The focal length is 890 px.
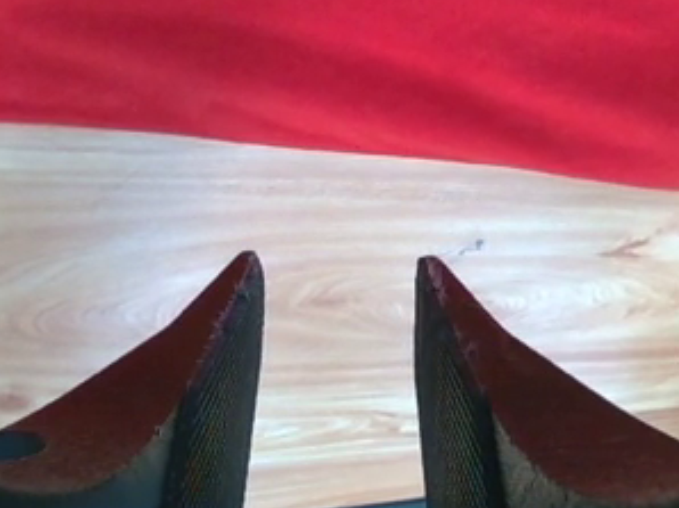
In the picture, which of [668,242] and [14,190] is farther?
[668,242]

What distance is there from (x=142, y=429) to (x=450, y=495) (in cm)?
3.8

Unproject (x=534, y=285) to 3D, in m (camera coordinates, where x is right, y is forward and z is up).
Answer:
(0.085, 0.392, -0.013)

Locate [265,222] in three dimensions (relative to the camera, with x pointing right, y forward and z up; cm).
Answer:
(-2.6, 31.4, 1.2)

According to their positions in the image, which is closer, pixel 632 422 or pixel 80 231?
pixel 632 422

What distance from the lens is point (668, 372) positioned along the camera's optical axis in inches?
19.52

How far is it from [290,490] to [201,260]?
0.630 ft

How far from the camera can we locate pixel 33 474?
65 millimetres

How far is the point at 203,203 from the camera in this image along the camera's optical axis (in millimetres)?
300

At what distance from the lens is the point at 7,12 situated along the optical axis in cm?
22.3

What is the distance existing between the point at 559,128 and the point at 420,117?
52 mm

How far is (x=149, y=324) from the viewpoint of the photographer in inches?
13.32

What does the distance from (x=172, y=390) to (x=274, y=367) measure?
0.295 metres

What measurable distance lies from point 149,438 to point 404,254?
0.905 ft

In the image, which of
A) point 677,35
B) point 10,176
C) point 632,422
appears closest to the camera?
point 632,422

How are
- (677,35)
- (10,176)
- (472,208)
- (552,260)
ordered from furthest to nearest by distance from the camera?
(552,260), (472,208), (677,35), (10,176)

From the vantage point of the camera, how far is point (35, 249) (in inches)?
11.53

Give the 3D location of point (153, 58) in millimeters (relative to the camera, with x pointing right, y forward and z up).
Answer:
(-52, 245, 55)

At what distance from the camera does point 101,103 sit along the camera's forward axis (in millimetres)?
251

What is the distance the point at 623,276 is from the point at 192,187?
0.215 meters

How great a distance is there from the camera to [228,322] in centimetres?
11.1

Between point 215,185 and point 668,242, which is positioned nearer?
point 215,185

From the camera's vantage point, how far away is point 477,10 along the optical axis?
0.264m
